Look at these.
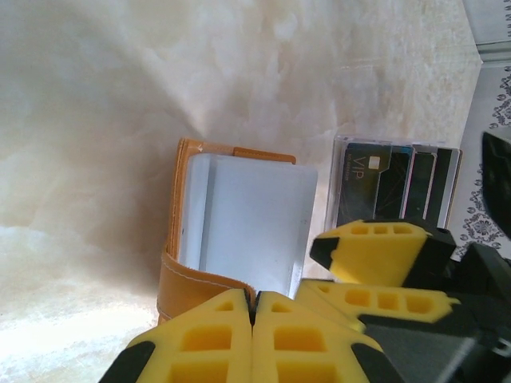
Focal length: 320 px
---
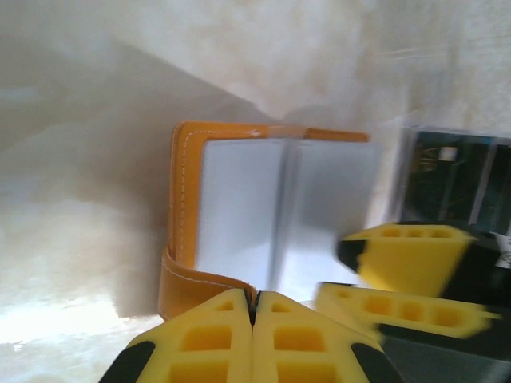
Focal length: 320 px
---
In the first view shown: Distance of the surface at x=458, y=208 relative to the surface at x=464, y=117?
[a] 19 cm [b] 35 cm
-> a
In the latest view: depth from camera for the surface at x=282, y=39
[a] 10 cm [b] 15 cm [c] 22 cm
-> b
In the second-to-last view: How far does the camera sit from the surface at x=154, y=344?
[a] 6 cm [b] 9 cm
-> a
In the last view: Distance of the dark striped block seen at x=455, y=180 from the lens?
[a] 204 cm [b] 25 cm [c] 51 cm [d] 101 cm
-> b
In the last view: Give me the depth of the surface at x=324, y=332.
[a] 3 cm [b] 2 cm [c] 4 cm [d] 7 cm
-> d
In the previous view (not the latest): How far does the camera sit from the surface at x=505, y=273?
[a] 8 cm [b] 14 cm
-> b
